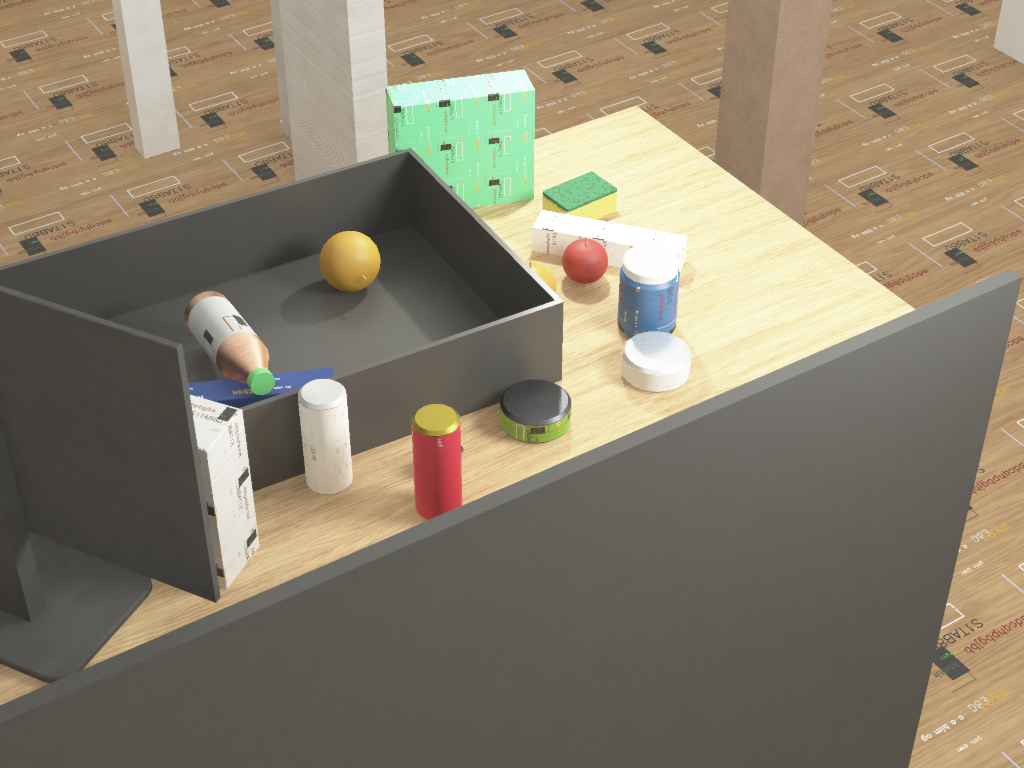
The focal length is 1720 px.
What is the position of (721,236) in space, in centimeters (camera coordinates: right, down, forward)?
(28.8, -20.3, 236.4)

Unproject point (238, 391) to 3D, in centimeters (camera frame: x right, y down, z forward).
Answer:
(-32.1, 0.9, 202.2)

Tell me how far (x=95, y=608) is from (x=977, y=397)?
110.1 cm

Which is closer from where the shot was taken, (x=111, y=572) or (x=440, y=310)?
(x=111, y=572)

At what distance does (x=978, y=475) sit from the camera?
3.260m

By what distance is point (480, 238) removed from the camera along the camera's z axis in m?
2.185

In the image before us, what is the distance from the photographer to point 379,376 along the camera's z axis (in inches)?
77.23

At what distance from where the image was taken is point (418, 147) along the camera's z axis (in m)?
2.334

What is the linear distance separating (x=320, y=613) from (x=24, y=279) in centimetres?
69.1

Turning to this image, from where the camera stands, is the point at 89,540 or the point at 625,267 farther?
the point at 625,267

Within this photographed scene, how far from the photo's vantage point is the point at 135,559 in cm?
168.6

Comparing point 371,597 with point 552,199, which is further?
point 552,199

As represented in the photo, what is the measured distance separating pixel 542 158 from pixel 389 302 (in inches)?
16.24

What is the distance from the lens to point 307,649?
170.9cm

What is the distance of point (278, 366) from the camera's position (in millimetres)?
2136

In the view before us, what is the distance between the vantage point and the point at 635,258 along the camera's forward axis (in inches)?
84.29

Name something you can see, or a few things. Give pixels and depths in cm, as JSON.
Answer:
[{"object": "can", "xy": [325, 436], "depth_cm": 189.9}, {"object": "sponge", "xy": [582, 197], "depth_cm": 236.8}]

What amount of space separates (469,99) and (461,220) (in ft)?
0.627
